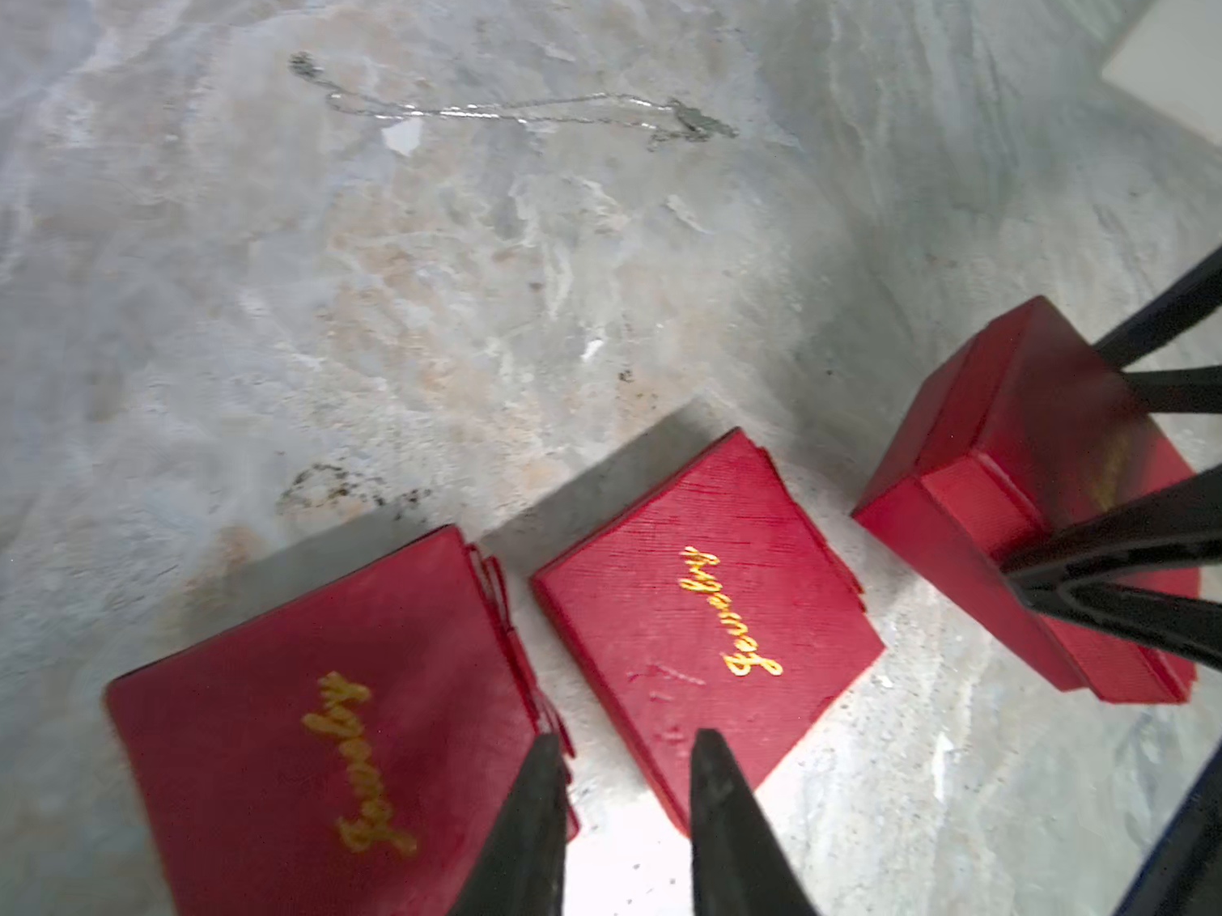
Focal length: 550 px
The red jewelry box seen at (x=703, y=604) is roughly 8.8 cm across.
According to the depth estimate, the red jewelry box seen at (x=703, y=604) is 16.8 cm from the camera.
